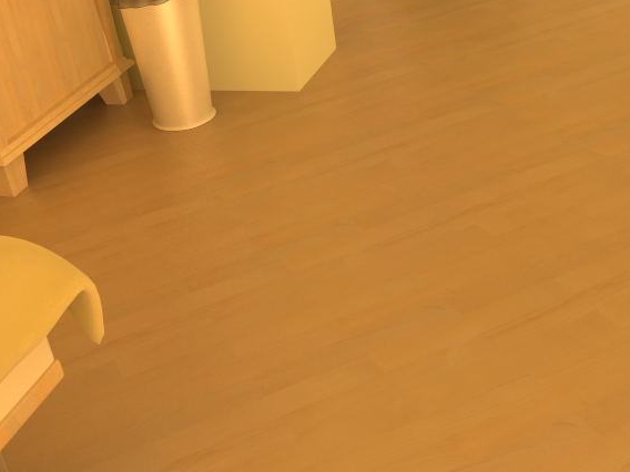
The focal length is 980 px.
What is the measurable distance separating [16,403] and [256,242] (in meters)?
0.81

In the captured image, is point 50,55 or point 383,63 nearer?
point 50,55

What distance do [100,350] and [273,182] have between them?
0.69m

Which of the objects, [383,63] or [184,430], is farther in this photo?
[383,63]

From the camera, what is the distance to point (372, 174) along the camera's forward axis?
234 centimetres

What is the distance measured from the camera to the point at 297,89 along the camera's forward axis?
285 centimetres

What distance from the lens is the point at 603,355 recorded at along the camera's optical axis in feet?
5.43

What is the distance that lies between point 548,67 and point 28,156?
1.47m

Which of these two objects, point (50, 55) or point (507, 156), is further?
point (50, 55)

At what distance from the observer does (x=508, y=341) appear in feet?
5.65

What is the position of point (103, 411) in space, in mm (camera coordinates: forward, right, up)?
(1706, -366, -305)

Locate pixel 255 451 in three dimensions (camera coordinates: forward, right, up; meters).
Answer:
(1.57, -0.09, -0.34)

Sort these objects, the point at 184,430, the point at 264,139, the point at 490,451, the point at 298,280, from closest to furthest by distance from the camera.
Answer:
the point at 490,451, the point at 184,430, the point at 298,280, the point at 264,139

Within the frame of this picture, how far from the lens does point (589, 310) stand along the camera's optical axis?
1.77 m

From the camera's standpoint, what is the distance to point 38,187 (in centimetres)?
252

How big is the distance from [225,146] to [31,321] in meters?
1.31

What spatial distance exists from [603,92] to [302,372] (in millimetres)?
1295

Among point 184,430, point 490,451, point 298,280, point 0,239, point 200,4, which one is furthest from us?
point 200,4

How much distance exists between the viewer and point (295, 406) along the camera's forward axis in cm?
165

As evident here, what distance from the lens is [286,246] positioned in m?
2.10

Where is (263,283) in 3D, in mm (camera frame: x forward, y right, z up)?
(1992, -104, -95)

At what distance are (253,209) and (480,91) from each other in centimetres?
79

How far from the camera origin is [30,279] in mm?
1351
